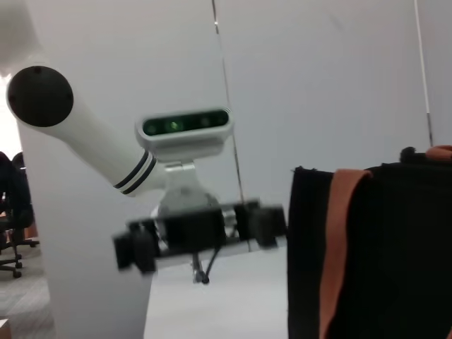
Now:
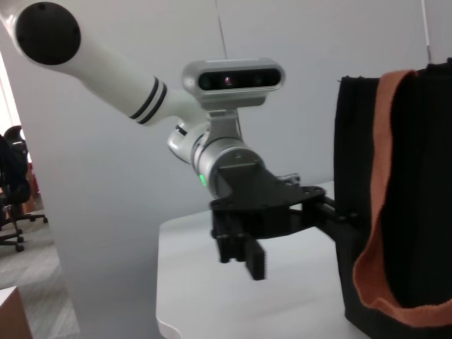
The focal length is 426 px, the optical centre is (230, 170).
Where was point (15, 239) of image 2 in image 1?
[14, 264]
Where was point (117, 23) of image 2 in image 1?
[127, 75]
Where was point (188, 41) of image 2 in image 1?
[194, 95]
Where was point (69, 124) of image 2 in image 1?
[72, 168]
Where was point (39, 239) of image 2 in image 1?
[37, 266]
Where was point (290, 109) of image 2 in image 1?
[289, 165]
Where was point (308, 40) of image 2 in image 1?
[310, 101]
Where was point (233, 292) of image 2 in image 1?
out of view
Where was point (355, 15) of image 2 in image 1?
[357, 80]
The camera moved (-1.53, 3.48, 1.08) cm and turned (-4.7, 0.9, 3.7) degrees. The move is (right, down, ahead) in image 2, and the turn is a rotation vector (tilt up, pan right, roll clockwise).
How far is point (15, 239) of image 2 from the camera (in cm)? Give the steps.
In image 1: (14, 264)
Lens distortion: small
Without the rotation = (14, 264) rotated by (4.7, -0.9, -3.7) degrees = (14, 242)
Shift in y = 242 − 239 = 3 px, too small to triangulate
Estimated depth ≈ 398.1 cm
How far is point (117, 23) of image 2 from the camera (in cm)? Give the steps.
In image 1: (127, 75)
Lens distortion: small
Without the rotation = (127, 75) rotated by (4.7, -0.9, -3.7) degrees = (110, 44)
Shift in y = 44 − 23 = 21 px
Pixels from centre = 44 − 170 = -126 px
Depth = (focal length × move down − pixels from centre × move ahead) ÷ shift = (426 × 3.48 − (-126) × 1.08) ÷ 21 = (1482.48 − (-136.08)) ÷ 21 = 1618.56 ÷ 21 = 77.1 cm
